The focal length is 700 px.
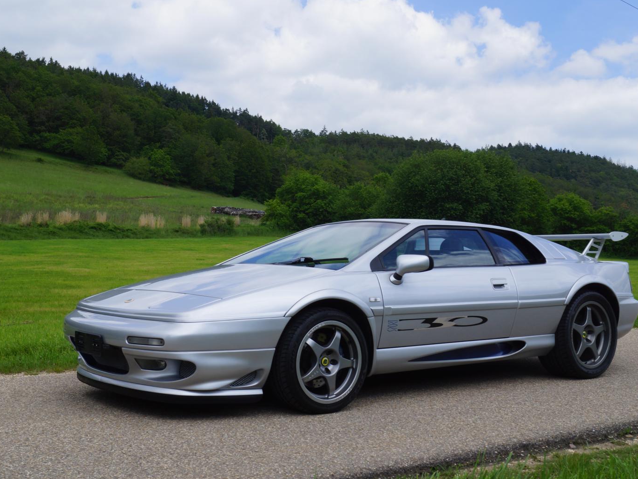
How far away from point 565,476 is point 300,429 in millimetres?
1611

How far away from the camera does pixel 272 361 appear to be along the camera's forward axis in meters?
4.43

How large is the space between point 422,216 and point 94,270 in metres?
53.9

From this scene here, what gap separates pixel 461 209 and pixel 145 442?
69942 mm

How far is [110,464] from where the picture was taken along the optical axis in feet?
11.3

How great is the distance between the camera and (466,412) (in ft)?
15.5

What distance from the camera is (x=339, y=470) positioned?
3.41 metres

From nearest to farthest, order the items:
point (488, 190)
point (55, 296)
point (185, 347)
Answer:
point (185, 347), point (55, 296), point (488, 190)

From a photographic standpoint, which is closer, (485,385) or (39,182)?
(485,385)

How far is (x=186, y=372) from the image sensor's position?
423 cm

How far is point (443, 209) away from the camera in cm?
7198

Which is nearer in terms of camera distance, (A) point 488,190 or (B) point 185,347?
(B) point 185,347

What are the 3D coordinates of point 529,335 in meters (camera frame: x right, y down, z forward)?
(1.73, 0.79, 5.79)

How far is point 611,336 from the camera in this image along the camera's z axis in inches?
246

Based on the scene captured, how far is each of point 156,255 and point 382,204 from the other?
161 feet

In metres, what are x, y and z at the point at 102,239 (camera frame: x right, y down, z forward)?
(-12.08, -0.01, 39.50)

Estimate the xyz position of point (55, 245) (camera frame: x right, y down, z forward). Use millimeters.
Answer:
(-12075, 290, 32344)

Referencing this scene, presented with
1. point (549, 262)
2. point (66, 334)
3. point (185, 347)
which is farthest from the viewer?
point (549, 262)

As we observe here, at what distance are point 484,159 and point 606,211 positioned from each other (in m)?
13.7

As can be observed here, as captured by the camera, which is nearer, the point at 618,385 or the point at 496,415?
the point at 496,415

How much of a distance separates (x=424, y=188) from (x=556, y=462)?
71.1m

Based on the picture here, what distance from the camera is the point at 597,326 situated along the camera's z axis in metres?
6.22

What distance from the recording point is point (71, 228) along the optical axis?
39937mm
